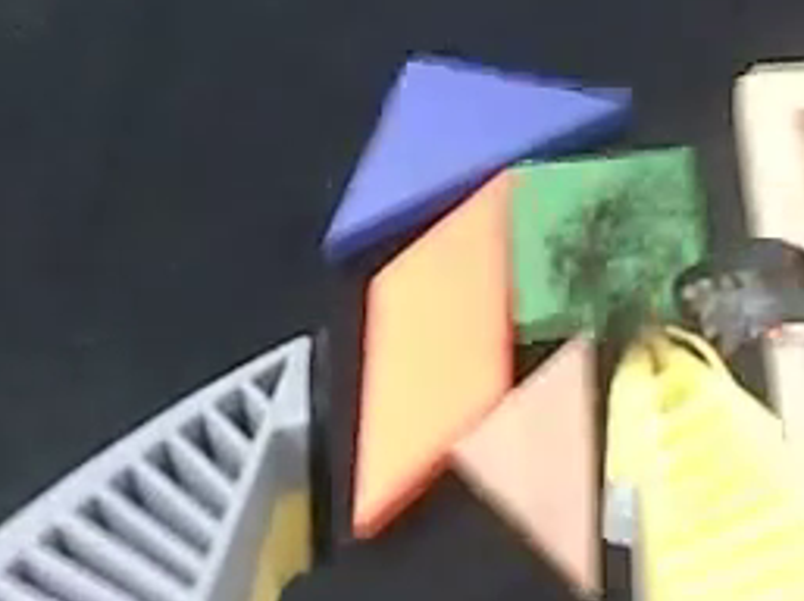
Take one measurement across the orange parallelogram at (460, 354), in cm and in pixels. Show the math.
Real size ~ 2.8 cm
Opposite edges: (362, 349), (515, 358)
Apparent size = sqrt((515 - 362)**2 + (358 - 349)**2) = 153 px
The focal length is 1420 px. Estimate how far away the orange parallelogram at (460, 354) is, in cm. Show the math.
Distance = focal length * real size / apparent size = 1420 * 2.8 / 153 = 26.0 cm
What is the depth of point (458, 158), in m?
0.280
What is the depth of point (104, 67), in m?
0.318
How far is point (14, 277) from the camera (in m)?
0.289
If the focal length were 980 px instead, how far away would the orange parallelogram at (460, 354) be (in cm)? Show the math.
Distance = focal length * real size / apparent size = 980 * 2.8 / 153 = 17.9 cm
